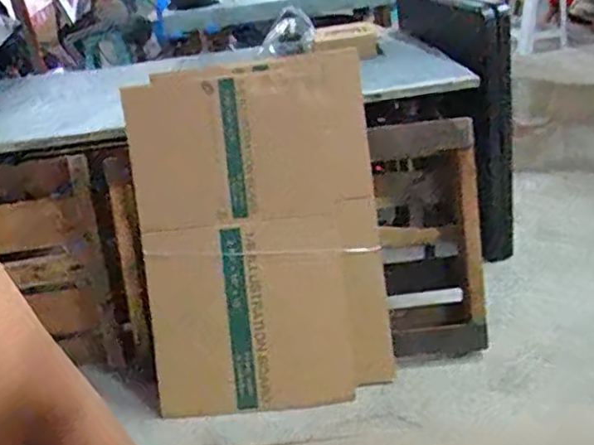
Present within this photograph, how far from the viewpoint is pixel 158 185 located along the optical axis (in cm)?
170.4

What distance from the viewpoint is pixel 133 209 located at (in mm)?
1717

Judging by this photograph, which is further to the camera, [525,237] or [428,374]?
[525,237]

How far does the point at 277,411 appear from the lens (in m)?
1.736

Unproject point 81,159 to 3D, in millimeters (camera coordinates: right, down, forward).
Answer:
(-609, -178, 1742)

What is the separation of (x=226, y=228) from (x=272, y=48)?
0.805 m

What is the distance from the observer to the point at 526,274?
223.2 cm

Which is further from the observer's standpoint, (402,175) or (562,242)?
(562,242)

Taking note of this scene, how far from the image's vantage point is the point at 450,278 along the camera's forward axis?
193.1cm

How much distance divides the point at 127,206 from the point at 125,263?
160 millimetres

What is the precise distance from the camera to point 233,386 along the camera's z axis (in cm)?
170.1

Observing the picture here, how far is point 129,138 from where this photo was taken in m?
1.697

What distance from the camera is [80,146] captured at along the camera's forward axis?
175.3cm

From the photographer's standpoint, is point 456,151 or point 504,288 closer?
point 456,151

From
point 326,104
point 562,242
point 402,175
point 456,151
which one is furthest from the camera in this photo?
point 562,242

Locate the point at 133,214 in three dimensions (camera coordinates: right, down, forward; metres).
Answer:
(-0.450, -0.023, 1.709)

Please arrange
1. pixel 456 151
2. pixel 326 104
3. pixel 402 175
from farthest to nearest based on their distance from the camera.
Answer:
pixel 402 175, pixel 456 151, pixel 326 104

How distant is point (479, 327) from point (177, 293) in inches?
35.23

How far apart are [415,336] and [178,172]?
870 millimetres

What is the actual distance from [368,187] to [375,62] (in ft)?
1.728

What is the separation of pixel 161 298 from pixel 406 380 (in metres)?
0.730

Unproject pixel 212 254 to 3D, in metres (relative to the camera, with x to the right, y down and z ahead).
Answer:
(-0.230, 0.088, 1.699)

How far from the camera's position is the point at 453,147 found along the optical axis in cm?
190.0
